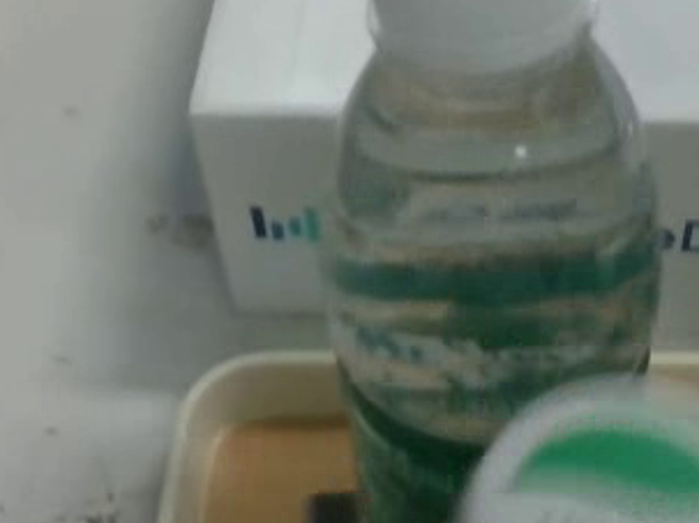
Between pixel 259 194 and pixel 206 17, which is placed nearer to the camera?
pixel 259 194

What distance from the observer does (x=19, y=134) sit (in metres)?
0.435

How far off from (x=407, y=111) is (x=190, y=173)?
0.721ft

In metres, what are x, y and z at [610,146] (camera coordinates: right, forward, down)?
(0.040, 0.214, -0.018)

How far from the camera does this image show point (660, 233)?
1.119 ft

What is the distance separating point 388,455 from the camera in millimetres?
241

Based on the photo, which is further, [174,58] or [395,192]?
[174,58]

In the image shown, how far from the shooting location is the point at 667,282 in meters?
0.355

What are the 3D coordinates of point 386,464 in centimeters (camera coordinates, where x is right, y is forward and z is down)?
(0.7, 24.5, 3.6)

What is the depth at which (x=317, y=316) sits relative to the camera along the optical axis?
380 mm

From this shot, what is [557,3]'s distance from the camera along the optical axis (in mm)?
191

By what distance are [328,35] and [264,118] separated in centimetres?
13.1

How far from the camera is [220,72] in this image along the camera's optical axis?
339mm

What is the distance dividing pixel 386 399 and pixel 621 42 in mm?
238

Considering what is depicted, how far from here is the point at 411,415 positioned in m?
0.230

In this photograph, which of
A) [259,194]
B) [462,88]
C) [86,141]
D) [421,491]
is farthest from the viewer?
[86,141]

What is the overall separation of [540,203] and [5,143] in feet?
0.860

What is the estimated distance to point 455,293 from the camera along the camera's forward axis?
0.706ft

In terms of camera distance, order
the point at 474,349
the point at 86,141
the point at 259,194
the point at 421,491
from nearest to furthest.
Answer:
the point at 474,349
the point at 421,491
the point at 259,194
the point at 86,141

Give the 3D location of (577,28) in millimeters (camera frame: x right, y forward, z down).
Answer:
(32, 199, -33)

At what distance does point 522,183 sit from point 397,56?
0.027m

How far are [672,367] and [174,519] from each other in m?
0.126

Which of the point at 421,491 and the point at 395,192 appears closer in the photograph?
the point at 395,192
